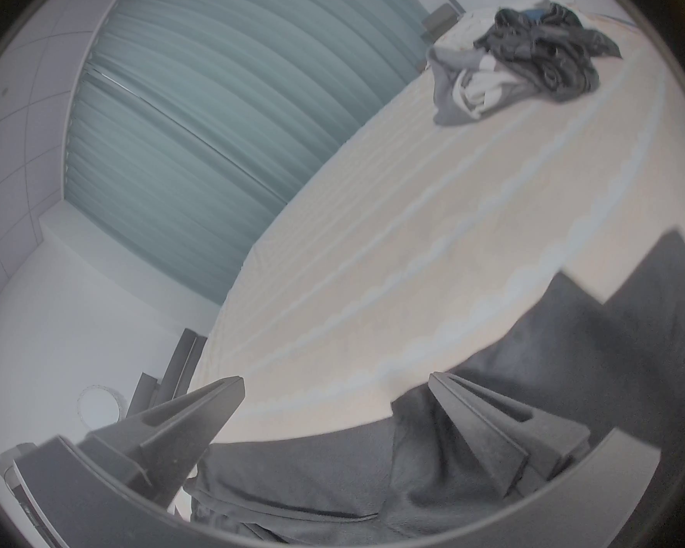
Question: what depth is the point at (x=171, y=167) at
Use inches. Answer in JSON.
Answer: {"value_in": 45.3}

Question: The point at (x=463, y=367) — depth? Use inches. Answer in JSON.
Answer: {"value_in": 4.0}

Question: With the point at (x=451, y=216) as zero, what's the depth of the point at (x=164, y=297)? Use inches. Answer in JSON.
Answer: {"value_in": 61.6}

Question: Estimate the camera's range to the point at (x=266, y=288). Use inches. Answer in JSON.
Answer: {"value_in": 19.3}

